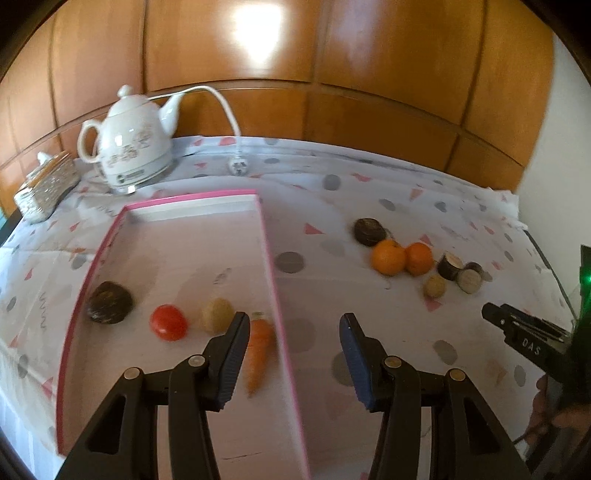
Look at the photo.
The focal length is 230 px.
Of the spot at pixel [321, 410] and the spot at pixel [277, 280], which sits deeper in the scene? Answer: the spot at pixel [277, 280]
For this photo, is the spot at pixel [129, 309] or the spot at pixel [202, 189] closer to the camera? Answer: the spot at pixel [129, 309]
What's the depth of the spot at pixel [414, 284] in this frame? Answer: approx. 23.5 cm
I want to know how far the spot at pixel [386, 302] is from the camera. Answer: approx. 21.3 cm
What's the depth of the spot at pixel [150, 326] in this frame? Answer: approx. 16.2 cm
